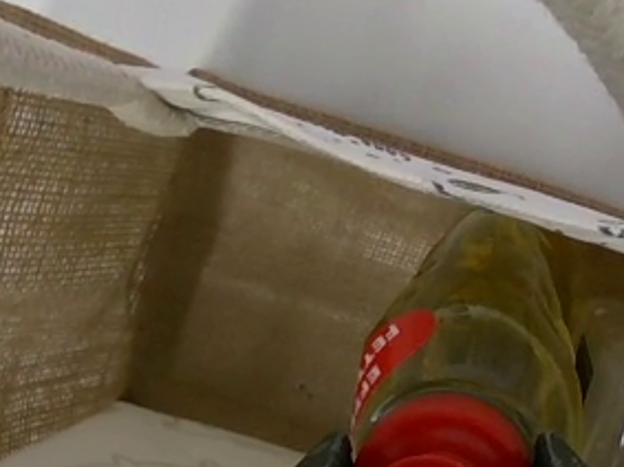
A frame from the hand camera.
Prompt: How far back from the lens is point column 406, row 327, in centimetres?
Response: That's 16.4 cm.

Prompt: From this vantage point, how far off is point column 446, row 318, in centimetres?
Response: 16.3 cm or so.

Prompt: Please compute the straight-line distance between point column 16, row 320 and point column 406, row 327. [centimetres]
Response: ~12.6 cm

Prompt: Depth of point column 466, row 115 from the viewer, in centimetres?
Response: 31.7 cm, roughly.

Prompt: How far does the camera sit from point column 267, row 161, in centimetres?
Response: I'd say 32.9 cm.

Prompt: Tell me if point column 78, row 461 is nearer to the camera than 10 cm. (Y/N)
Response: N.

